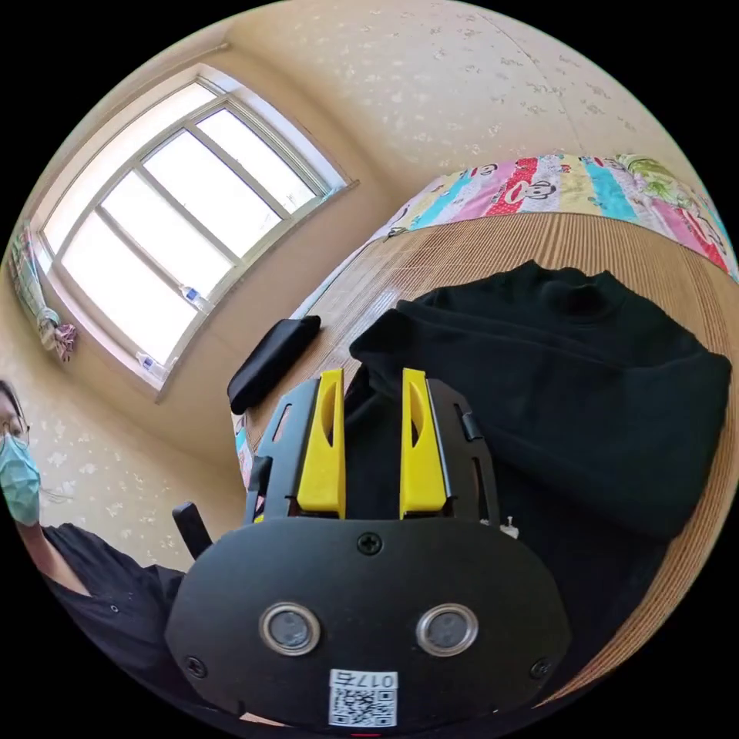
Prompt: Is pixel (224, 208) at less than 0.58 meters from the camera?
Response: nope

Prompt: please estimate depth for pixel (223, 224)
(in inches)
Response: 45.2 inches

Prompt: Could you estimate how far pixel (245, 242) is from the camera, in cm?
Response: 128.2 centimeters

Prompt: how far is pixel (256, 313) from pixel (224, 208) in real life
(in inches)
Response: 35.6 inches

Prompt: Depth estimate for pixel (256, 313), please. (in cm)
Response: 129.7 centimeters

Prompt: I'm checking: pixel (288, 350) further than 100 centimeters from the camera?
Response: nope

